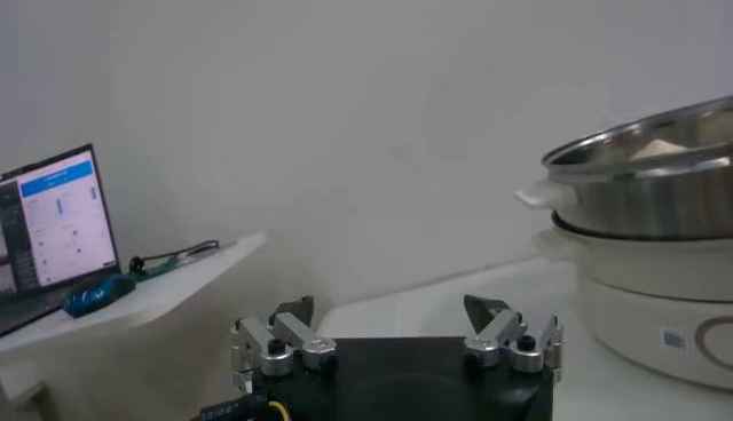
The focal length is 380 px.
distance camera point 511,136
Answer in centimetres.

The camera is 70.3cm from point 511,136.

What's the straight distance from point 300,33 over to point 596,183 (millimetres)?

About 593mm, straight-line.

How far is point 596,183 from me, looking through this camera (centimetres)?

Roughly 34.6cm from the viewpoint.

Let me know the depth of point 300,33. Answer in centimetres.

It's roughly 71.6cm from the lens.

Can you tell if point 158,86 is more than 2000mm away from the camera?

no

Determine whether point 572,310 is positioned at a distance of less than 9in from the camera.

no

